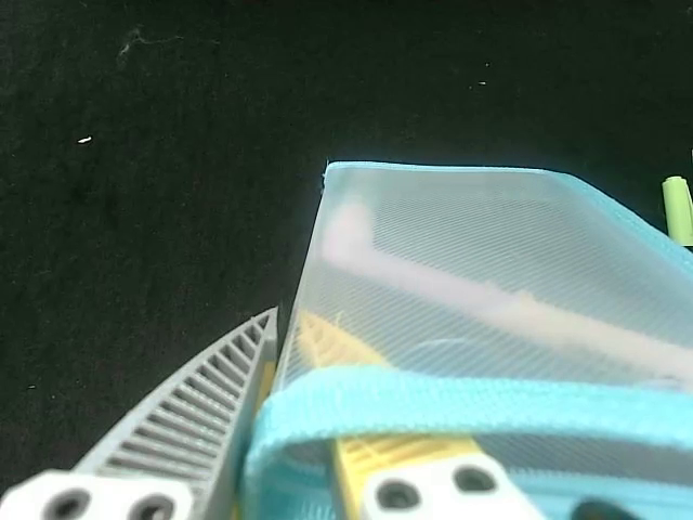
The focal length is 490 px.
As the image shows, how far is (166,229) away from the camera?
240mm

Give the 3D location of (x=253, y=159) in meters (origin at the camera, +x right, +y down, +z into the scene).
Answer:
(-0.040, -0.047, 0.245)

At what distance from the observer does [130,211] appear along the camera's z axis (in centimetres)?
24.0

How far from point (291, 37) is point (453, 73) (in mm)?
85

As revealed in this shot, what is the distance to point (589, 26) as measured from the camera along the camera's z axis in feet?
0.837

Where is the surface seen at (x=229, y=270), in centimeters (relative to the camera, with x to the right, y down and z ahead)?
(-5.1, 0.8, 23.6)

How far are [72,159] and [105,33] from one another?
0.069 meters

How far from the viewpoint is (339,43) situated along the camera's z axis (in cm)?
25.4

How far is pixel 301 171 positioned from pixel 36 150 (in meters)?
0.133

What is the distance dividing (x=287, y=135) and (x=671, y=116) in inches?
7.65

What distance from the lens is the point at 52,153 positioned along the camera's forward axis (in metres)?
0.245

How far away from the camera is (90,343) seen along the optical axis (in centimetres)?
23.3

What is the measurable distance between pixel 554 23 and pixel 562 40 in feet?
0.033

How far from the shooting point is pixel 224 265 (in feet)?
0.777

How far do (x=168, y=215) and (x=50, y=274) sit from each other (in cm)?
6.2

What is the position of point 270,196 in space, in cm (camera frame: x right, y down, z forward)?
(-3.2, -2.8, 24.3)

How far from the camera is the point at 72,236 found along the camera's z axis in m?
0.239

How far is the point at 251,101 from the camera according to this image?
0.820 ft
